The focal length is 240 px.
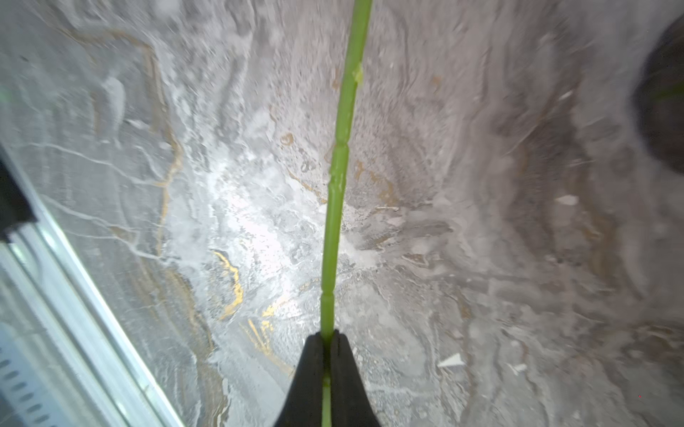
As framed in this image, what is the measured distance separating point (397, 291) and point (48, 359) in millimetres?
289

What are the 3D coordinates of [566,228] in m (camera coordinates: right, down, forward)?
(0.162, 0.012, 0.162)

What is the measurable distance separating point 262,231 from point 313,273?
0.05 meters

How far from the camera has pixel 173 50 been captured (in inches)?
6.11

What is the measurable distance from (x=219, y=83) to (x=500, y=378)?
0.28 meters

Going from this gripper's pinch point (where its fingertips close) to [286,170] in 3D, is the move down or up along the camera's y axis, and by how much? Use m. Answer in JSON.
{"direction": "up", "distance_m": 0.076}

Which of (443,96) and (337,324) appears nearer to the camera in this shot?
(443,96)

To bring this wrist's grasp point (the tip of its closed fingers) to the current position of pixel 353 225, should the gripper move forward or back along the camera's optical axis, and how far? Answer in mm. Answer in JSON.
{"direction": "forward", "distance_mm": 73}

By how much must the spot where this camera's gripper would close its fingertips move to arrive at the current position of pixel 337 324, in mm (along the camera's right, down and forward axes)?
(6, 30, 85)

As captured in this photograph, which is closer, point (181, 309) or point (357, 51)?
point (357, 51)

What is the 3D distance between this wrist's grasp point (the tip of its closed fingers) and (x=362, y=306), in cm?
8.7

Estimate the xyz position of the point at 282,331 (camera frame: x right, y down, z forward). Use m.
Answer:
(-0.035, 0.087, 0.184)

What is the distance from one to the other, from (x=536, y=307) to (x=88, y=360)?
0.35 m

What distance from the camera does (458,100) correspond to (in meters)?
0.15

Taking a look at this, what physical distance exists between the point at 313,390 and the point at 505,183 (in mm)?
167

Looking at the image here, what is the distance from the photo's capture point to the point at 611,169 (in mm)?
155

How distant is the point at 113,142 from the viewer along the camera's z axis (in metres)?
0.17

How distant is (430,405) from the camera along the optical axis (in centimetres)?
18.8

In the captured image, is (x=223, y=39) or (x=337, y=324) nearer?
(x=223, y=39)

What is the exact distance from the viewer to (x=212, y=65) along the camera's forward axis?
155 millimetres

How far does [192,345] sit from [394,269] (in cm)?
16.7

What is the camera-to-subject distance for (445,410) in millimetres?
189

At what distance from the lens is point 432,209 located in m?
0.16

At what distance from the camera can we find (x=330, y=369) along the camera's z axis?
8.0 cm

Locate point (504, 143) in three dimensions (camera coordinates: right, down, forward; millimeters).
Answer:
(115, -40, 155)
